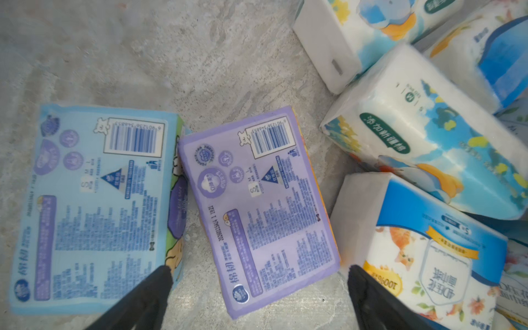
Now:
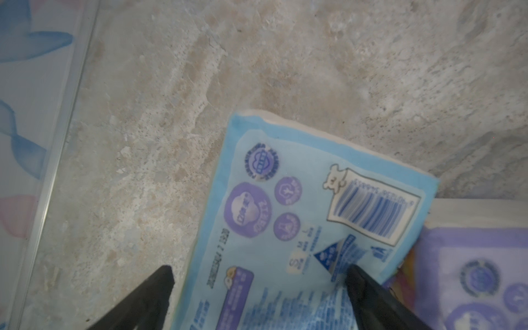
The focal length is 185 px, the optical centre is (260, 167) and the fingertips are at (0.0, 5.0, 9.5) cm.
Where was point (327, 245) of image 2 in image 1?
[112, 171]
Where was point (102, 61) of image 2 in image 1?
out of view
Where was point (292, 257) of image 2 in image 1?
[82, 180]
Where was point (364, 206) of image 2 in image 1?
[127, 136]
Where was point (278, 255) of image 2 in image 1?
[70, 180]
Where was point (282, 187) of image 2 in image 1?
[64, 136]
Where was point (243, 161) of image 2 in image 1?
[43, 128]
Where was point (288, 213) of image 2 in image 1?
[72, 152]
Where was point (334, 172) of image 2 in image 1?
[101, 122]
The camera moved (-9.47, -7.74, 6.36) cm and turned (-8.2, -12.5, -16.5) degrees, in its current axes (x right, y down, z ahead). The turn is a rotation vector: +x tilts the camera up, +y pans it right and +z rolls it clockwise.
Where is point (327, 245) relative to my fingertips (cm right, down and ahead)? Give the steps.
In image 1: (112, 171)
Lens distortion: small
With the camera's turn undone = (112, 171) rotated by (8.2, 12.5, 16.5) degrees = (174, 114)
Parallax in x = 174 - 327 = -153 px
Pixels from centre = 174 - 260 = -86 px
Depth = (focal length * move right - pixels from centre * move ahead) / parallax = (185 * (-9.47) - (-86) * 6.36) / (-153) = (-1751.95 - (-546.96)) / (-153) = -1204.99 / (-153) = 7.9 cm
Right of the camera ~ 2.9 cm
Down from the camera ~ 3.1 cm
Offset = (right, down, depth) - fingertips = (2.9, 3.1, 7.9) - (0.0, 5.0, 9.5) = (2.9, -1.9, -1.6) cm
Between the fingers? no
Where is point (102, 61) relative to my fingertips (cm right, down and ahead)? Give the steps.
In image 1: out of view, so can't triangulate
Depth ~ 14.4 cm
Right of the camera ~ -12.3 cm
Down from the camera ~ -7.8 cm
Offset = (right, down, depth) - fingertips = (-12.3, -7.8, 14.4) - (0.0, 5.0, 9.5) = (-12.3, -12.8, 4.9) cm
Between the fingers? no
